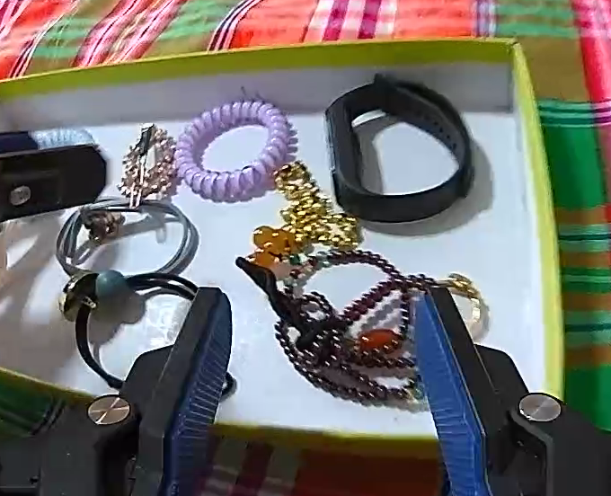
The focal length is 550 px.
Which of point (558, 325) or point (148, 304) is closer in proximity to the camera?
point (558, 325)

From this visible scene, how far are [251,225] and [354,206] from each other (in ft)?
0.14

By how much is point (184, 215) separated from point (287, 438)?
104 mm

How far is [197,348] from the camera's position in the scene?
3.95 inches

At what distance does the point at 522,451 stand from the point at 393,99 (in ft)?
0.55

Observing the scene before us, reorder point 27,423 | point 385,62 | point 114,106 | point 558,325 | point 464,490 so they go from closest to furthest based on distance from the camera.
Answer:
point 464,490 < point 558,325 < point 27,423 < point 385,62 < point 114,106

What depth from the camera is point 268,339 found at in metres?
0.18

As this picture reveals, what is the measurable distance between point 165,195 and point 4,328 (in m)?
0.09

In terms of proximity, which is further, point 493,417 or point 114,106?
point 114,106

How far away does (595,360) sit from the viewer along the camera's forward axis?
0.497 ft

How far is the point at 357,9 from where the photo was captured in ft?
0.87

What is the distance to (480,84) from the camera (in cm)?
20.8

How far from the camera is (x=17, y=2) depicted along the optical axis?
1.225ft

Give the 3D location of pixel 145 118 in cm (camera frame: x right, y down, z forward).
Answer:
(-8.0, -6.3, 26.0)

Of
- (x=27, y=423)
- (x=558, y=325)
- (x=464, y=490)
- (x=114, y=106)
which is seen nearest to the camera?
(x=464, y=490)

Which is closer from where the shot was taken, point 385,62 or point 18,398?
point 18,398

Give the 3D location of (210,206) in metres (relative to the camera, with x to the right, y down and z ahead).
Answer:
(-0.038, -0.016, 0.218)

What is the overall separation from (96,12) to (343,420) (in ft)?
1.06

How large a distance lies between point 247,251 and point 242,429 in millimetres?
79

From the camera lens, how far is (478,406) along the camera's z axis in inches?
3.24

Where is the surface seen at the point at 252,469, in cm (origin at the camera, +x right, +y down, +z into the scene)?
(-1.6, 6.8, 15.9)

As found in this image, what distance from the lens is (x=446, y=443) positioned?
92 mm

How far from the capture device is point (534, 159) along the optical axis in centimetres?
16.4
